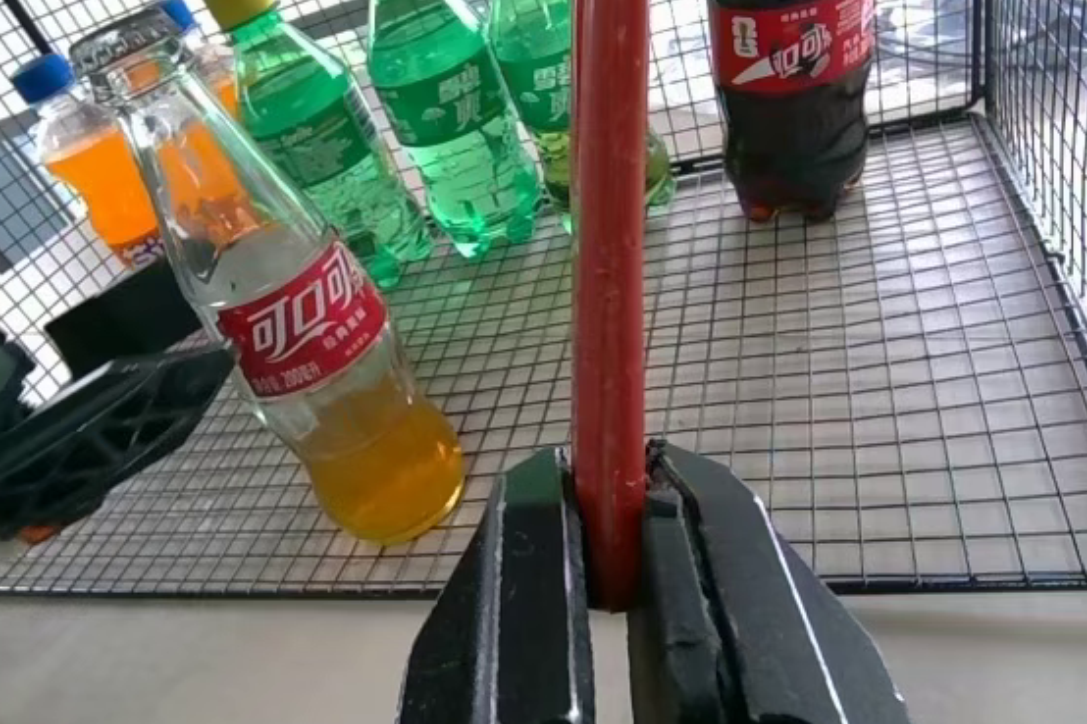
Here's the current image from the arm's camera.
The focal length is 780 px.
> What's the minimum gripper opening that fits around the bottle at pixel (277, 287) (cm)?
about 4.7 centimeters
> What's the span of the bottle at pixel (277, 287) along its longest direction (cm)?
about 18.2 centimeters
